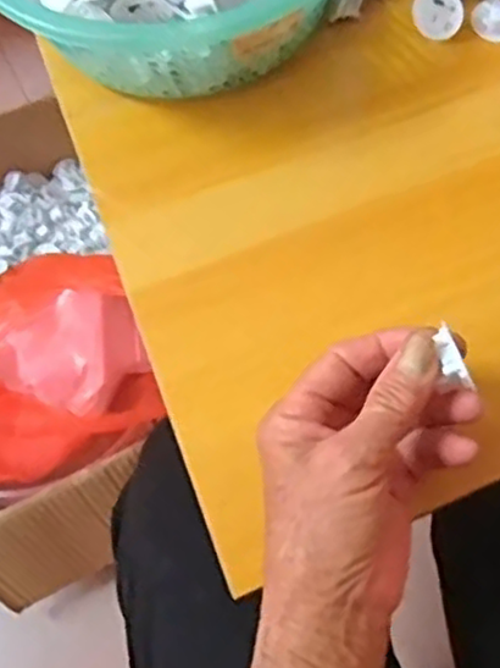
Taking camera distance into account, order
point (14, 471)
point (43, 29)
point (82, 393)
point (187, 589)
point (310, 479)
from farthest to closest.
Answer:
point (82, 393), point (14, 471), point (187, 589), point (43, 29), point (310, 479)

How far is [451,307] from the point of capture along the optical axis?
0.421 m

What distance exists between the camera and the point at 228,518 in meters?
0.390

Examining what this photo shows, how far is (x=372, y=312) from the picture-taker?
42.3 centimetres

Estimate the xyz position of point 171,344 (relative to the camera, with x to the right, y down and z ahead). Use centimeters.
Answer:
(-4.1, 0.5, 42.4)

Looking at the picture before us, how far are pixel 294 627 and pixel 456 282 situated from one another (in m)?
0.202

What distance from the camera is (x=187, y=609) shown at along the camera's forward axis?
1.477ft

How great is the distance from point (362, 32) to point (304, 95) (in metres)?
0.066

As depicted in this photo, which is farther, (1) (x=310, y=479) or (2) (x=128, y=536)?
(2) (x=128, y=536)

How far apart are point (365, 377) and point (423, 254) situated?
10.9 centimetres

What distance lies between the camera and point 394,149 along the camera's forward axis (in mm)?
463

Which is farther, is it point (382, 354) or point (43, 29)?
point (43, 29)

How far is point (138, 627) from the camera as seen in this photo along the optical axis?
46.9 cm

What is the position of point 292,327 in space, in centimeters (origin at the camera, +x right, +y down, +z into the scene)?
(2.3, -0.4, 42.4)

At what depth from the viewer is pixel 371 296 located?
1.397 feet

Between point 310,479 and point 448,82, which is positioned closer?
point 310,479

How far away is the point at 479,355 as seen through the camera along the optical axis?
409 mm

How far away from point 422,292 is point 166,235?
145 mm

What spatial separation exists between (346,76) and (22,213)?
601 millimetres

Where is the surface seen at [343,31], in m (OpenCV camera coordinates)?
(0.060, -0.195, 0.499)

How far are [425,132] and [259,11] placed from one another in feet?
0.403

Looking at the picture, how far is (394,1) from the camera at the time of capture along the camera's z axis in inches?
20.05

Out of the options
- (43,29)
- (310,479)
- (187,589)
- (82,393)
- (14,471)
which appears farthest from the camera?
(82,393)
